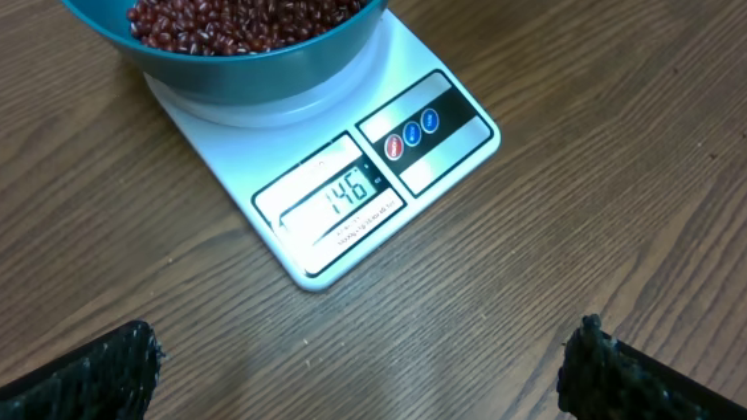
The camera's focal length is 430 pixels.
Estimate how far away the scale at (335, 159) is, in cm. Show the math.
Actual size ≈ 15.0 cm
Edge pixels: (227, 190), (420, 42)
Size in the image = √((420 − 227)² + (190 − 42)²) = 243 px
Distance from the camera = focal length × actual size ÷ size in the image = 430 × 15.0 ÷ 243 = 26.5 cm
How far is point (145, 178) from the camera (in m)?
0.253
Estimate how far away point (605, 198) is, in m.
0.269
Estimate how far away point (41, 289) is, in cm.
22.6
